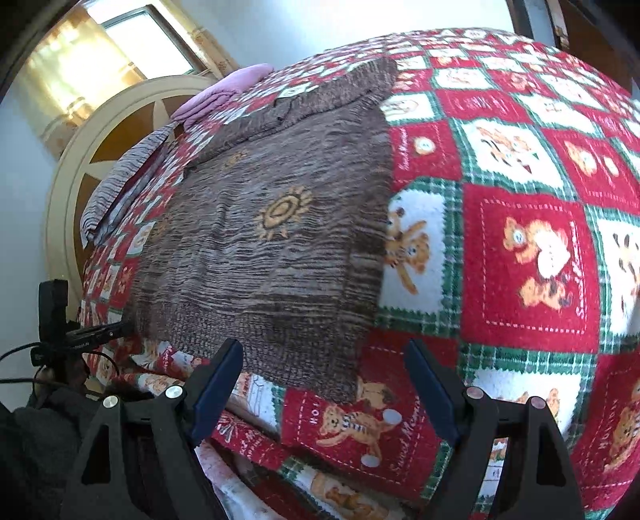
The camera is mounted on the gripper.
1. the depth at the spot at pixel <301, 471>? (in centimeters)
10.7
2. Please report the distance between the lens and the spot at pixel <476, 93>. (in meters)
0.180
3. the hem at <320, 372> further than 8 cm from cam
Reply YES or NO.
YES
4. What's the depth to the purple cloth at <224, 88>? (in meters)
0.894
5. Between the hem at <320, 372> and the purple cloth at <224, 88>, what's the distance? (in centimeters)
134.4
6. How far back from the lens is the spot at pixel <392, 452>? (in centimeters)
9.9
